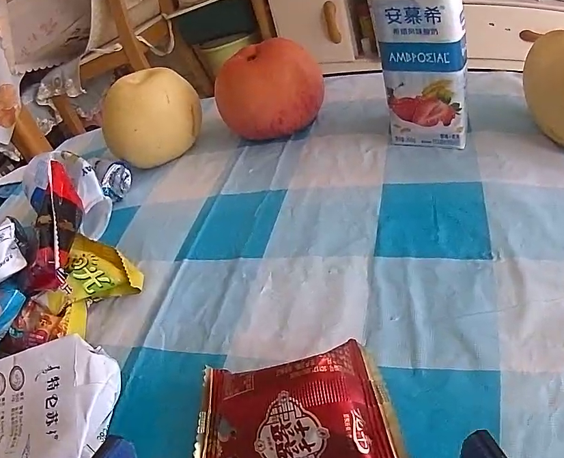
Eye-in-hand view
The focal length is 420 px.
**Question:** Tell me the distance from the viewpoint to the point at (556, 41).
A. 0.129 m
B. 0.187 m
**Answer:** B. 0.187 m

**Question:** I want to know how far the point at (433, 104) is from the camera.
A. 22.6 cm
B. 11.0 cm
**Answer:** A. 22.6 cm

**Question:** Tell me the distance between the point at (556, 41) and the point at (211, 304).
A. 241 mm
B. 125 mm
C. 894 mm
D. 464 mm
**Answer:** A. 241 mm

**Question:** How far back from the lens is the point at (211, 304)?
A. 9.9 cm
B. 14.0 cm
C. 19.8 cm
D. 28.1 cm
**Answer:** C. 19.8 cm

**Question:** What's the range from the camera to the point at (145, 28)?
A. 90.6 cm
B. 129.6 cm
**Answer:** B. 129.6 cm

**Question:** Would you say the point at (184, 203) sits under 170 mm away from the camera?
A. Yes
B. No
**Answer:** B. No

